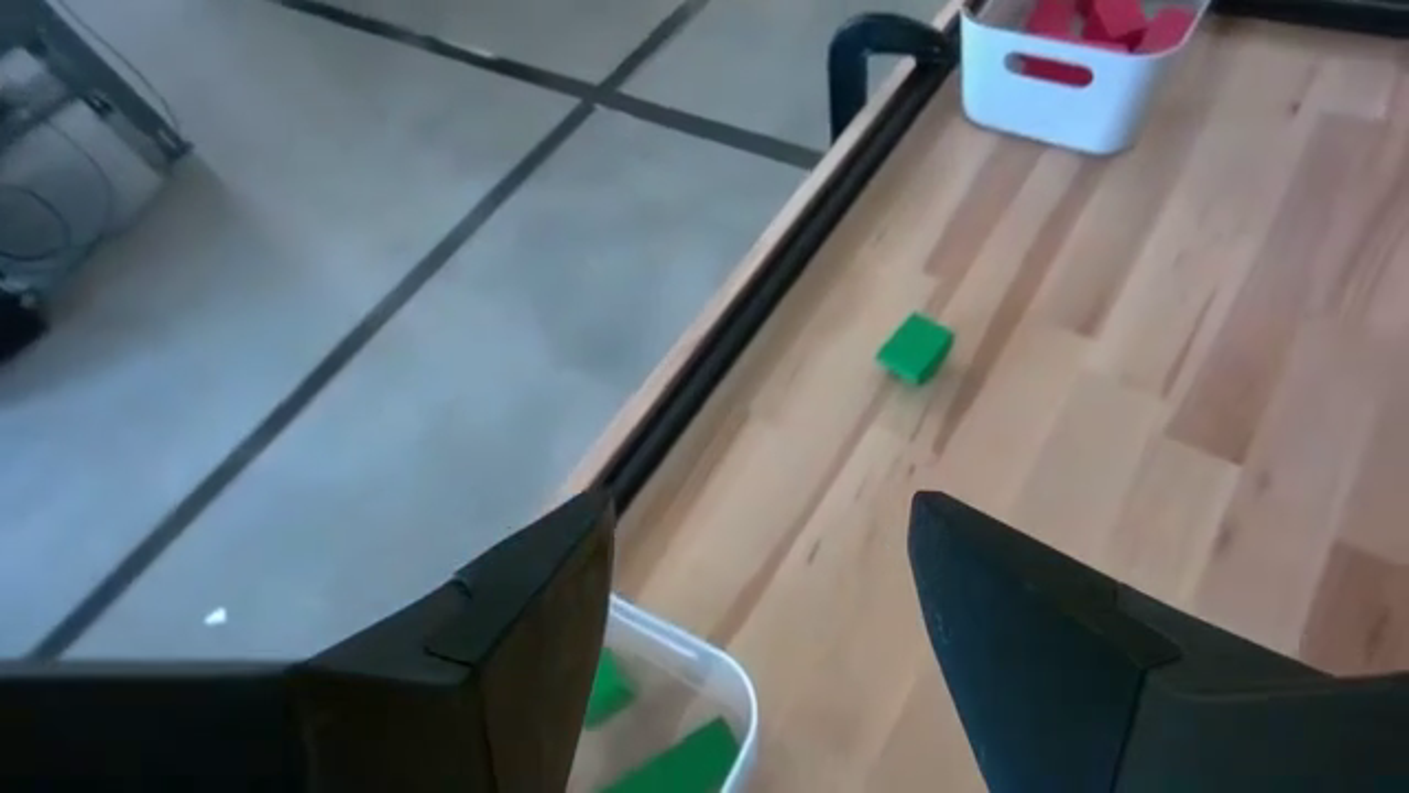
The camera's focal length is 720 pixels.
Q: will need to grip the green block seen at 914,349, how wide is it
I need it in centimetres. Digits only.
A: 3.4
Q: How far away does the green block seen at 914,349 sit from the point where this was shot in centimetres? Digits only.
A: 42.2
